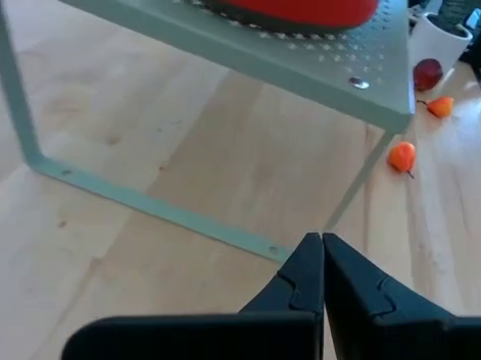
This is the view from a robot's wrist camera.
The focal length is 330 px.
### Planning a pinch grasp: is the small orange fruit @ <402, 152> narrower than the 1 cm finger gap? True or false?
false

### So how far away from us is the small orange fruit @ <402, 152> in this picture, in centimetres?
36.9 cm

